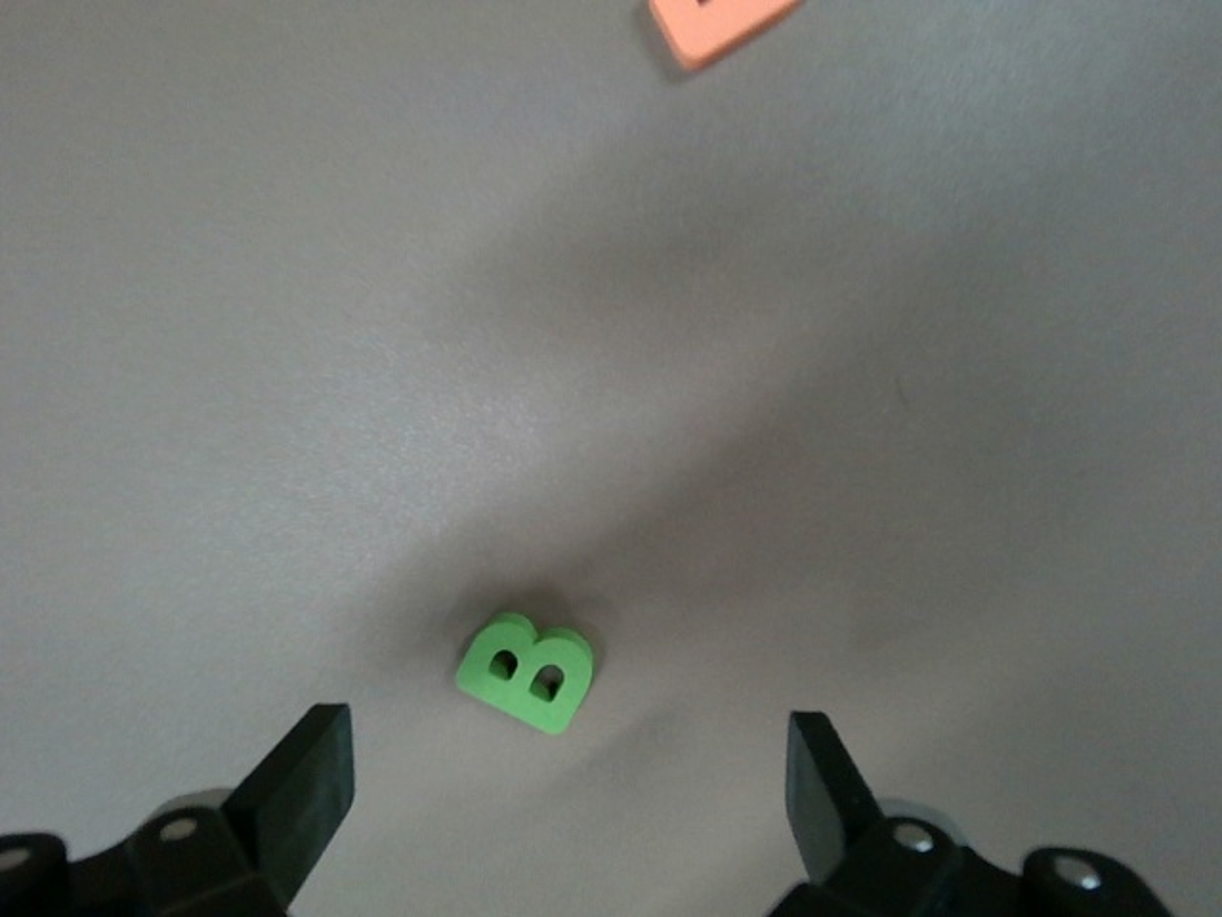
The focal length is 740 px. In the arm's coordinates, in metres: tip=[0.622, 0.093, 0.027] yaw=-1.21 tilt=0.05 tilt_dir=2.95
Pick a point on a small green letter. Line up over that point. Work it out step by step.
Small green letter: pixel (527, 673)
Going straight down, the gripper lands at: (579, 697)
Offset right in the picture: about -0.013 m
Offset up in the picture: about 0.007 m
Picture right, in the arm's axes = (cos(yaw), sin(yaw)) = (cos(-1.21), sin(-1.21)) = (0.353, -0.936)
Picture up, in the arm's axes = (-sin(yaw), cos(yaw)) = (0.936, 0.353)
Move = offset right * picture right + offset up * picture up = -0.013 * (0.353, -0.936) + 0.007 * (0.936, 0.353) = (0.002, 0.015) m
New position = tip + move = (0.622, 0.093) + (0.002, 0.015) = (0.624, 0.108) m
Length of the move = sqrt(0.002^2 + 0.015^2) = 0.015 m
Already lined up (within 0.02 m)? 0.015 < 0.02, so yes
